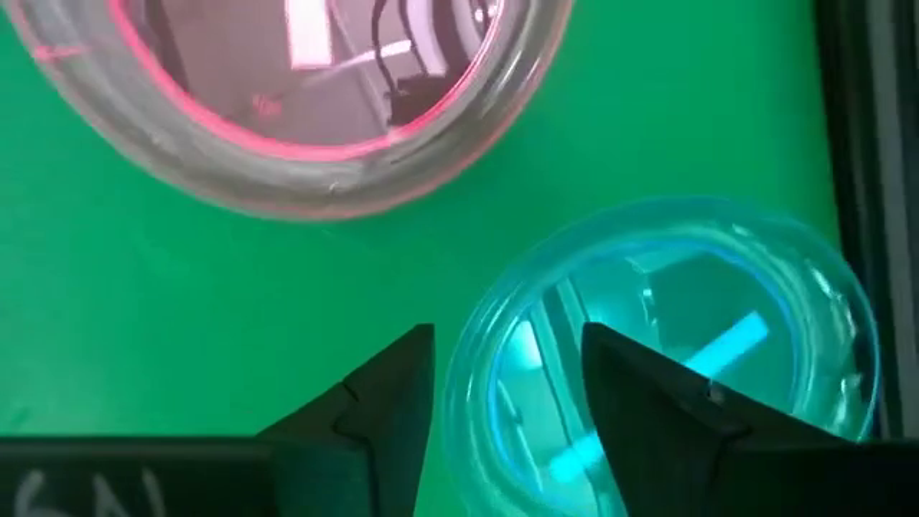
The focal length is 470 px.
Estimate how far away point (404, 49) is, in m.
0.14
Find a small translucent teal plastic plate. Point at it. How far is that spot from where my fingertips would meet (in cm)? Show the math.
Where the fingertips would meet: at (506, 342), depth ≈ 10.9 cm
Small translucent teal plastic plate: at (700, 273), depth ≈ 17.6 cm
Ahead = object depth - fingertip depth = 17.6 - 10.9 = 6.7 cm
Right of the fingertips ≈ 8.0 cm
Down from the fingertips ≈ -1.4 cm
Straight-line distance = sqrt(ahead^2 + right^2 + down^2) = sqrt(6.7^2 + 8.0^2 + (-1.4)^2) = 10.5 cm
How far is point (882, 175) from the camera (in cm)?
15.9
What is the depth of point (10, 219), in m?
0.16
